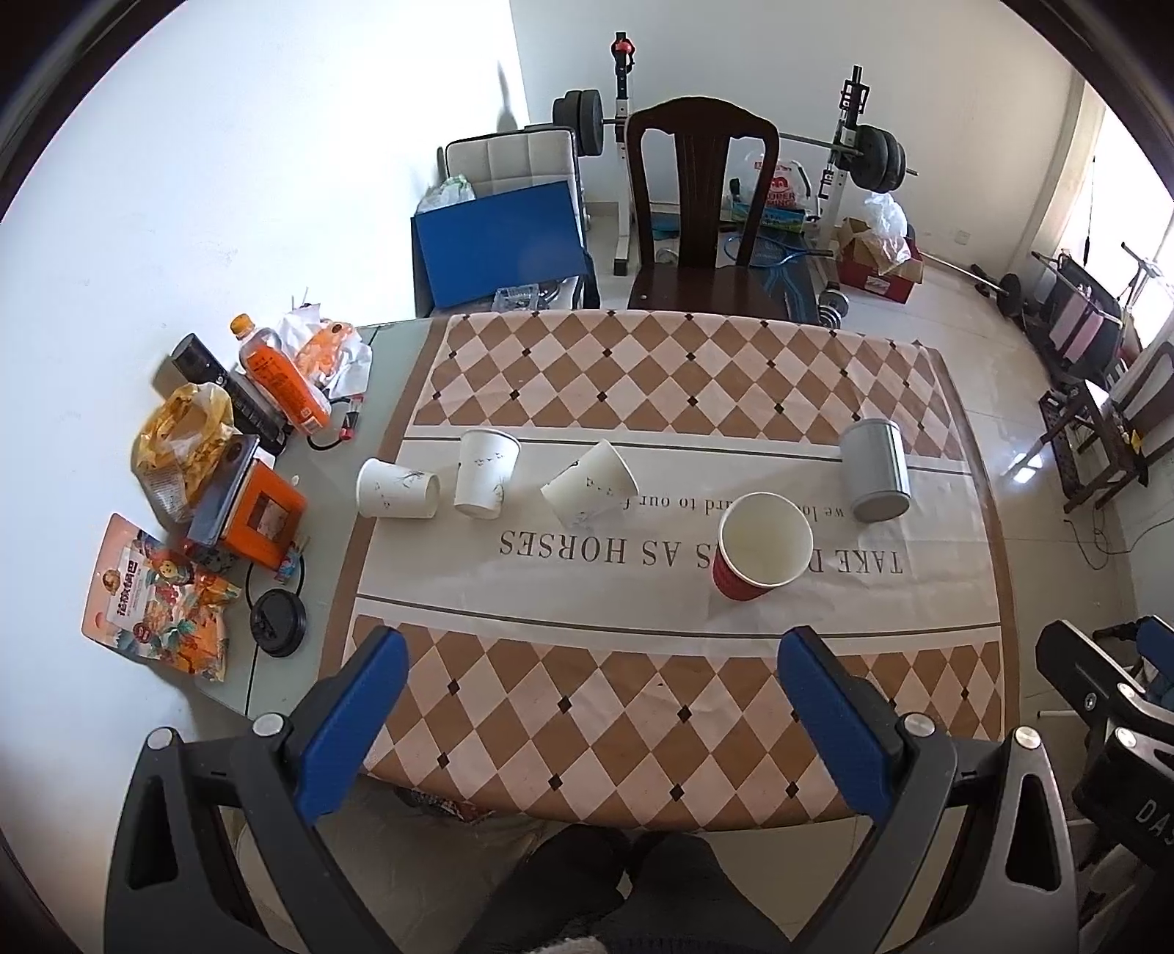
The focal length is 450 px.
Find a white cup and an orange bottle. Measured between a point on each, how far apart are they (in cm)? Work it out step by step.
White cup: pixel (486, 452), depth ≈ 50.3 cm
Orange bottle: pixel (263, 356), depth ≈ 47.1 cm
Gap across the image ≈ 35.4 cm
Depth gap = 50.3 − 47.1 = 3.2 cm
Total distance = √(gap across the image² + depth gap²) = √(35.4² + 3.2²) = 35.5 cm
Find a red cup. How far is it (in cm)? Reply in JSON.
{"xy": [780, 544], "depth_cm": 40.7}
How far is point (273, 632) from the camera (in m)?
0.461
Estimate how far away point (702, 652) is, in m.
0.444
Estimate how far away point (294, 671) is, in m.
0.458
